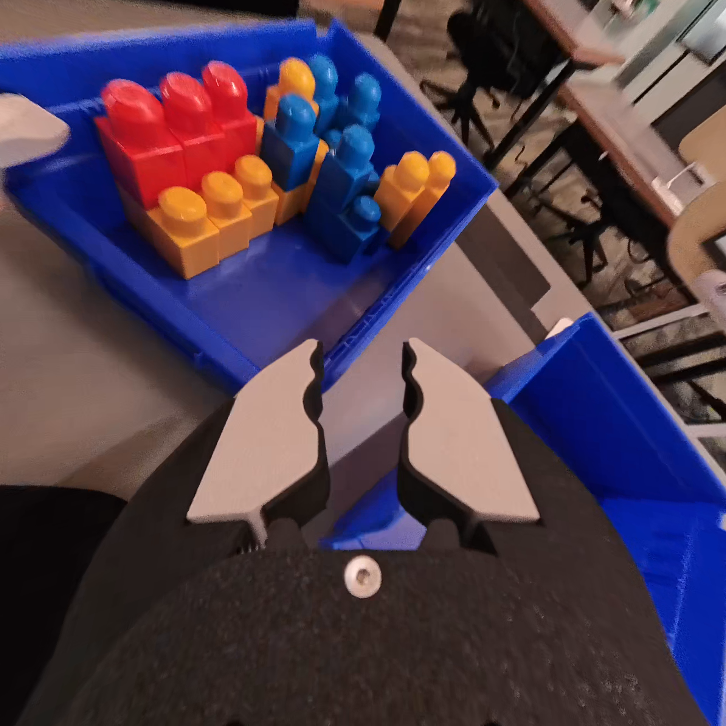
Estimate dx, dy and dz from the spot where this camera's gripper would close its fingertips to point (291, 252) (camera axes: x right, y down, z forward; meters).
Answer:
(-0.068, -0.096, 0.144)

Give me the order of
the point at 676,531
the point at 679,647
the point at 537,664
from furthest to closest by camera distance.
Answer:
the point at 676,531 → the point at 679,647 → the point at 537,664

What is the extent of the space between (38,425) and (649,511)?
492 millimetres

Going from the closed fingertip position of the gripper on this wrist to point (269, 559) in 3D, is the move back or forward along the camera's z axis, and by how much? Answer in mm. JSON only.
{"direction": "back", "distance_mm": 92}

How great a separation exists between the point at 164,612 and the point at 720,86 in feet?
8.850

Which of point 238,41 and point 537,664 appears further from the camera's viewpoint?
point 238,41

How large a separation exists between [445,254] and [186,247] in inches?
11.72

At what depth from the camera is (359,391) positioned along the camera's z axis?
0.879ft

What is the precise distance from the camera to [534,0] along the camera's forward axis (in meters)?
1.100

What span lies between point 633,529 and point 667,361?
1894mm

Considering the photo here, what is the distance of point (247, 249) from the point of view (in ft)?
0.883

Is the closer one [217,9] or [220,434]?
[220,434]

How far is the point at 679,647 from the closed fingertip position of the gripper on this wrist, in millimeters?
294

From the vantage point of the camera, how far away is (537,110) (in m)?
1.488

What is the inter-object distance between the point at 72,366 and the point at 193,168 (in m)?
0.148

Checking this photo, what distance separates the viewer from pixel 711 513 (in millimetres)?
266

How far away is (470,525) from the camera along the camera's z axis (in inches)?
2.47

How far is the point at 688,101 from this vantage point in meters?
1.571

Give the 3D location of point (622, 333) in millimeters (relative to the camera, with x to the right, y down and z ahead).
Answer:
(314, -36, 368)

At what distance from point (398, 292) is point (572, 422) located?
26.3 cm

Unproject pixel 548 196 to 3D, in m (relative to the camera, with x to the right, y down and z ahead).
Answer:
(1.441, -1.300, 2.371)

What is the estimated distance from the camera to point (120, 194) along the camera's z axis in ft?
0.692

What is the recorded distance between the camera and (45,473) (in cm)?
16.7

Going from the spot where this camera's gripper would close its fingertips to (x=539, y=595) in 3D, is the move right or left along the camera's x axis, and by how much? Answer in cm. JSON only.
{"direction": "right", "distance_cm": 2.7}

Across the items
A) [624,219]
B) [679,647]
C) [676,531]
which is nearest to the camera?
[679,647]

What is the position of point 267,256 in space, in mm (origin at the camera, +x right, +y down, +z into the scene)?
(-86, -96, 275)

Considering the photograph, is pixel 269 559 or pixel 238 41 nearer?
pixel 269 559
